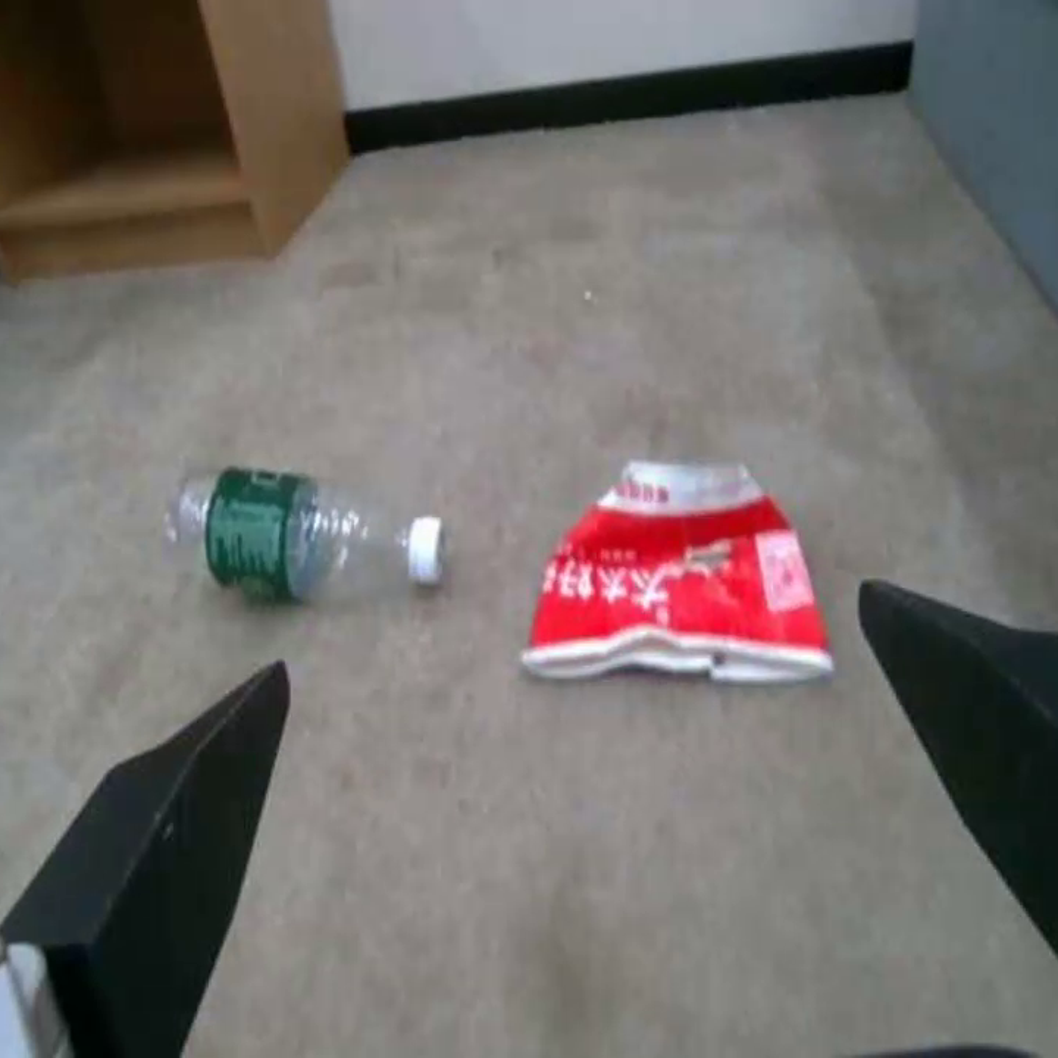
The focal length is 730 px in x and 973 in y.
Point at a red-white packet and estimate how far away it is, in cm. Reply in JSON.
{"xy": [681, 575], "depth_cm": 41.3}
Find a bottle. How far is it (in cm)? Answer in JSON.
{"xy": [288, 538], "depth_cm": 43.8}
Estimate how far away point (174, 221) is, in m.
0.894
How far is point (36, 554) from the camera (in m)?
0.546
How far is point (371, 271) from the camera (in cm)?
82.0
